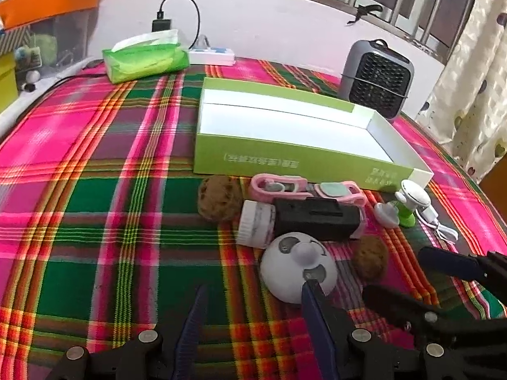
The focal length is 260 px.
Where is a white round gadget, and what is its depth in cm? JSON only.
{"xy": [297, 267], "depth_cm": 13.1}
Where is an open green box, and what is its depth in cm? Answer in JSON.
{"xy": [296, 158], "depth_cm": 19.1}
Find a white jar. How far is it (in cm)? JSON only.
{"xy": [255, 224], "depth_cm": 14.2}
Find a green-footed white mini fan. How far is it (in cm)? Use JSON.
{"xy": [412, 201], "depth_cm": 18.6}
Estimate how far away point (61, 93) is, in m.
0.269
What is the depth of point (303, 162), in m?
0.194
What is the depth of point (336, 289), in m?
0.149
